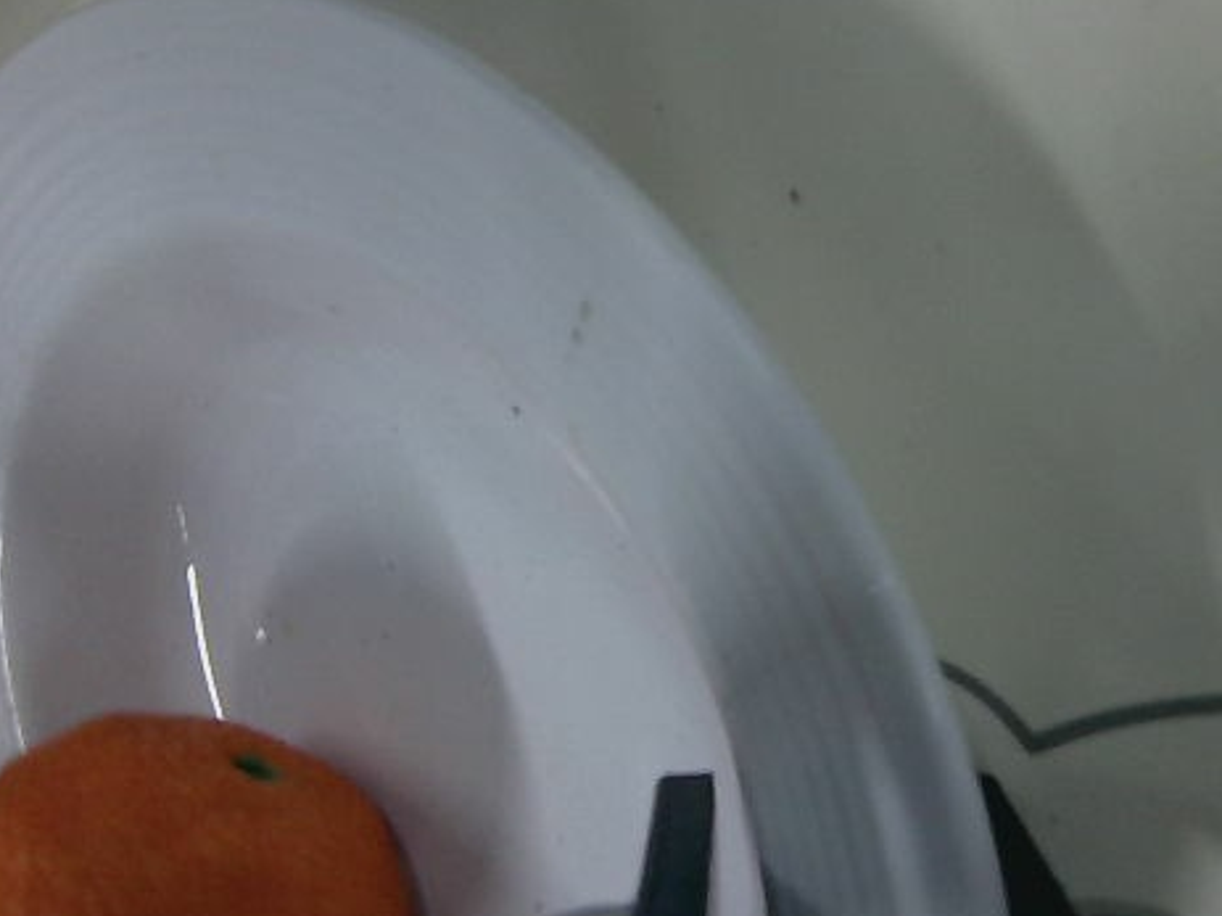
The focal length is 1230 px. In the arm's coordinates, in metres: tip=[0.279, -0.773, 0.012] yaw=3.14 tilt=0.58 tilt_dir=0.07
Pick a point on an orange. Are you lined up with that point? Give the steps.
Orange: at (159, 880)
Where the gripper would land: (832, 848)
Gap right in the picture ≈ -0.074 m
Gap up in the picture ≈ -0.002 m
Picture right, in the arm's axes = (cos(yaw), sin(yaw)) = (cos(3.14), sin(3.14)) = (-1.000, 0.002)
Picture up, in the arm's axes = (-sin(yaw), cos(yaw)) = (-0.002, -1.000)
Move = gap right · picture right + gap up · picture up = -0.074 · (-1.000, 0.002) + (-0.002) · (-0.002, -1.000) = (0.074, 0.002) m
Goal = tip + move = (0.279, -0.773) + (0.074, 0.002) = (0.353, -0.771) m
Length of the move = √(0.074² + 0.002²) = 0.074 m
Lined up (within 0.02 m)? 0.074 ≥ 0.02, so no
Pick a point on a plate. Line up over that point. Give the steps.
Plate: at (328, 418)
Where the gripper would land: (832, 848)
Gap right in the picture ≈ -0.084 m
Gap up in the picture ≈ 0.053 m
Picture right, in the arm's axes = (cos(yaw), sin(yaw)) = (cos(3.14), sin(3.14)) = (-1.000, 0.002)
Picture up, in the arm's axes = (-sin(yaw), cos(yaw)) = (-0.002, -1.000)
Move = gap right · picture right + gap up · picture up = -0.084 · (-1.000, 0.002) + 0.053 · (-0.002, -1.000) = (0.084, -0.053) m
Goal = tip + move = (0.279, -0.773) + (0.084, -0.053) = (0.363, -0.826) m
Length of the move = √(0.084² + (-0.053)²) = 0.099 m
Lined up already (within 0.02 m)? 0.099 ≥ 0.02, so no
